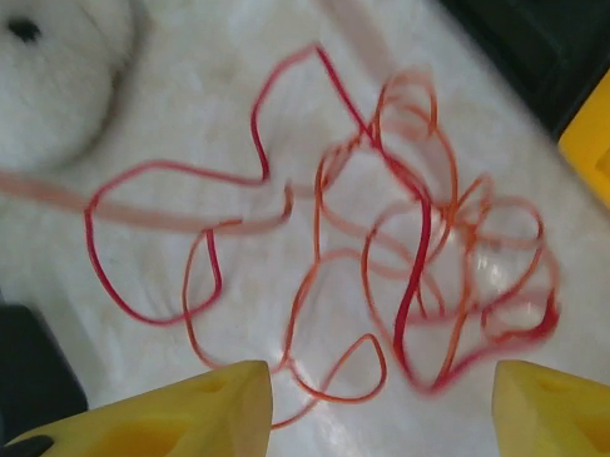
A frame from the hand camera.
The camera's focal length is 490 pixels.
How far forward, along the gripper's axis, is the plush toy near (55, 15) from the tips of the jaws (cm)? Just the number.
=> 21.3
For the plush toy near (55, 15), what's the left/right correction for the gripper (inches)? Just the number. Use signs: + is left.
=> 6.9
